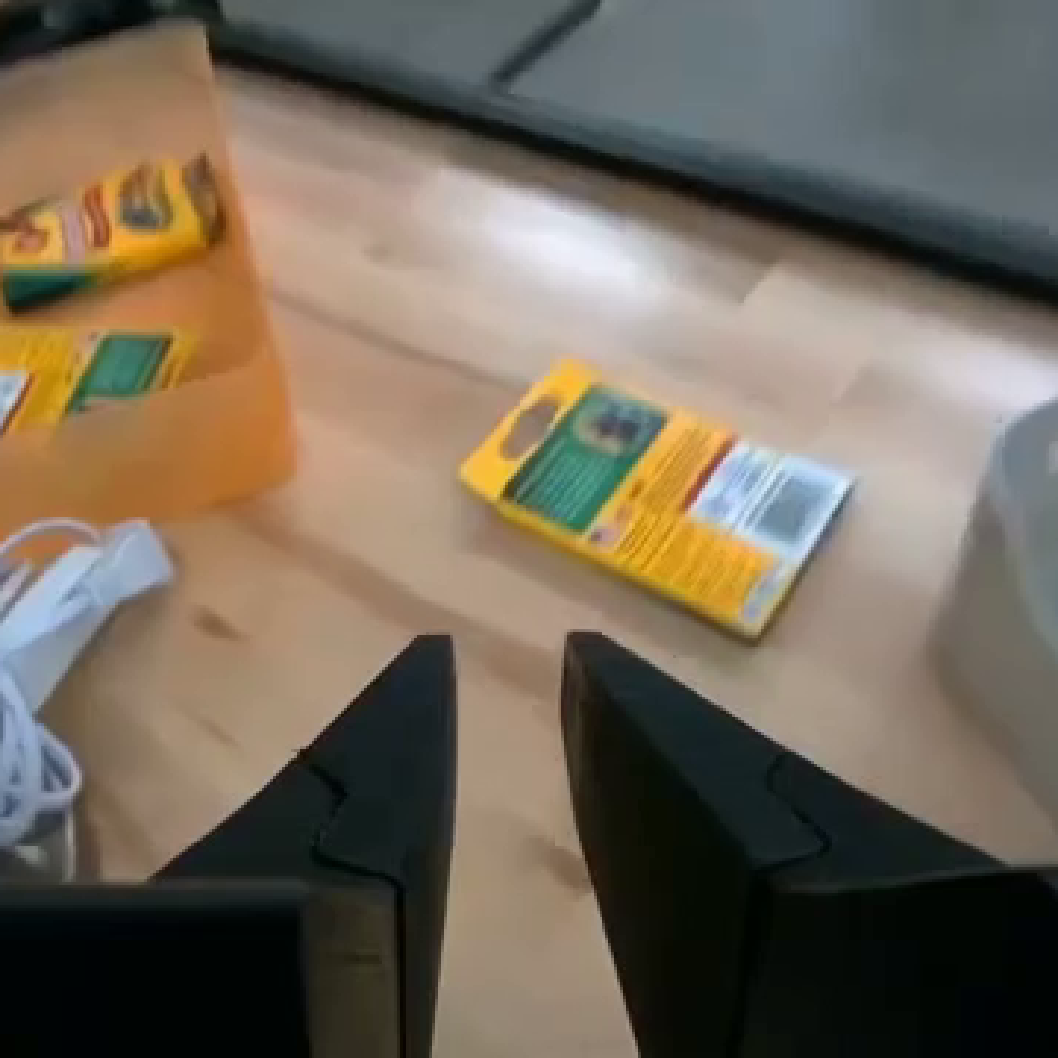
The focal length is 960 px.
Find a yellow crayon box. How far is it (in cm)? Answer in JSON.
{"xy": [695, 509], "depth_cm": 32.0}
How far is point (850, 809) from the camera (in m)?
0.07
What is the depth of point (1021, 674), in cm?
24.7
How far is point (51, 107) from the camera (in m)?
0.47
